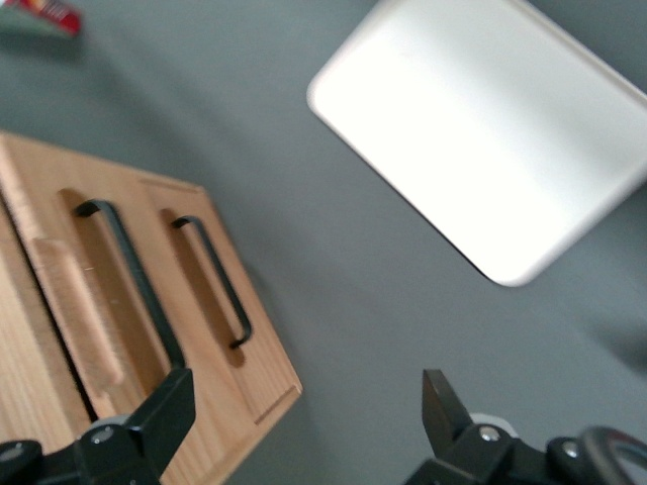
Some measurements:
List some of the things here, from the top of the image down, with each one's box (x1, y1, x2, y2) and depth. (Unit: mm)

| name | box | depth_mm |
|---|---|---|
| white tray | [308, 0, 647, 286] | 493 |
| wooden drawer box | [0, 133, 301, 484] | 294 |

